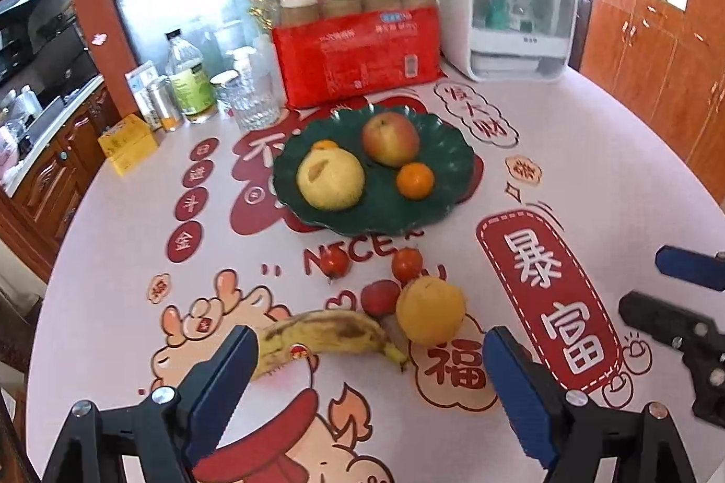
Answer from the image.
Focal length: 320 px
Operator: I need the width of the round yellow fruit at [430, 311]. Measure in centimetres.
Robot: 5.1 cm
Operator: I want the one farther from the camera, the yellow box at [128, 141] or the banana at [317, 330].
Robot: The yellow box
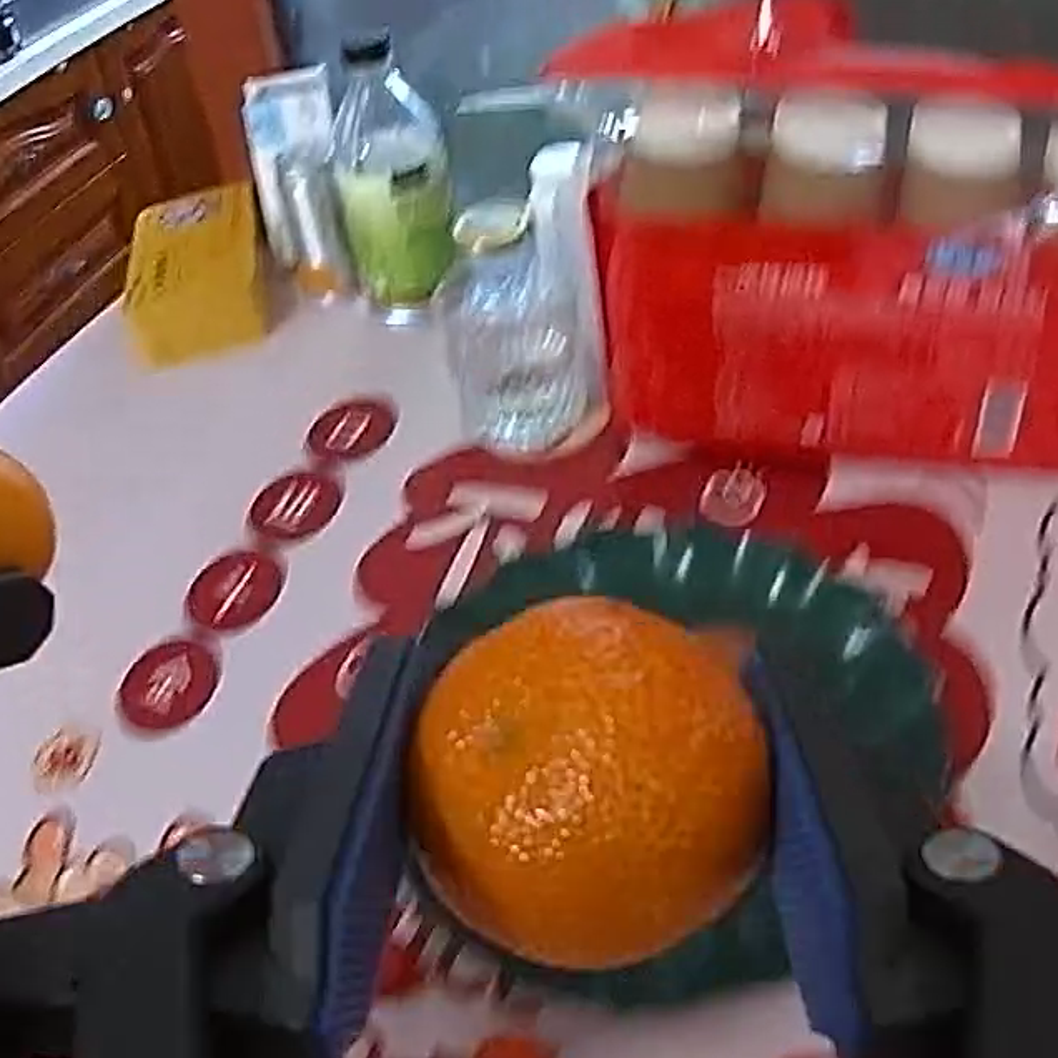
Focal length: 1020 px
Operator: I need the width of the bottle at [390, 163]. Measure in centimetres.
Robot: 7.6 cm
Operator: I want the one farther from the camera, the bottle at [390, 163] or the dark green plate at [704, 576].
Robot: The bottle
